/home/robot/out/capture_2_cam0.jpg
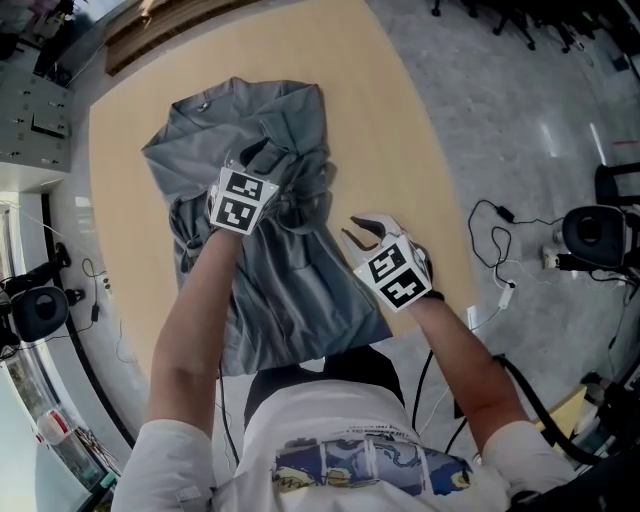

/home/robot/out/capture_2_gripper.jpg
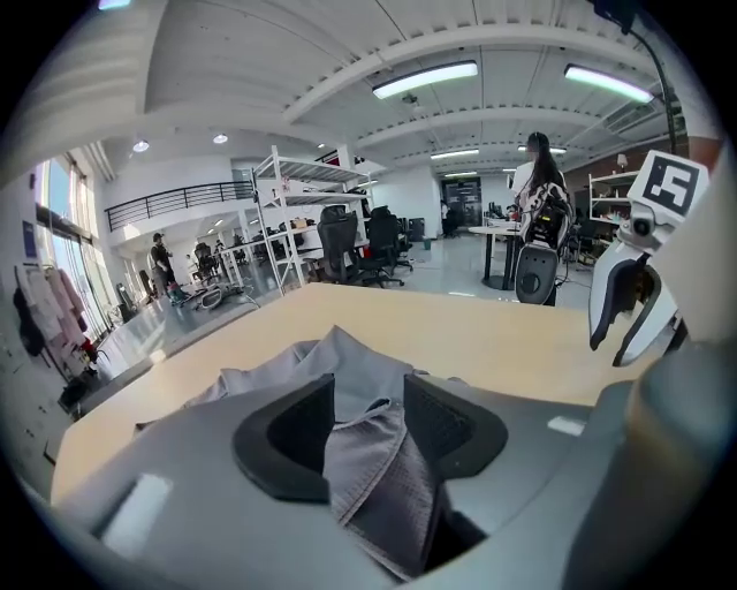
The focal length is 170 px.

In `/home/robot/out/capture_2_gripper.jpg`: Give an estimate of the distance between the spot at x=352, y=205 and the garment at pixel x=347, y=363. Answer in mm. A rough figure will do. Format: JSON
{"estimate_mm": 3637}
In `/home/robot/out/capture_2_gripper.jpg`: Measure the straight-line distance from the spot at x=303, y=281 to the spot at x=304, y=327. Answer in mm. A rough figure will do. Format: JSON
{"estimate_mm": 1748}
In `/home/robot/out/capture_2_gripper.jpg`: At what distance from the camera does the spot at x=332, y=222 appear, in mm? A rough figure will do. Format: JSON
{"estimate_mm": 1634}
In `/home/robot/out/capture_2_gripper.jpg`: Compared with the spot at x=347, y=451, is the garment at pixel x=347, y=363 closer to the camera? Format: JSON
{"estimate": false}
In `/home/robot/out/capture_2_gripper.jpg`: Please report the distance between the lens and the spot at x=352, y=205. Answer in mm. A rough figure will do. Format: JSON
{"estimate_mm": 3351}
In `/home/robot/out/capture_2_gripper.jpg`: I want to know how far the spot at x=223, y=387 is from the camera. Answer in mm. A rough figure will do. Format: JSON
{"estimate_mm": 216}
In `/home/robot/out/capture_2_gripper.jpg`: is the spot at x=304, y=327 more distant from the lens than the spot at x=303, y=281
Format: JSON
{"estimate": false}
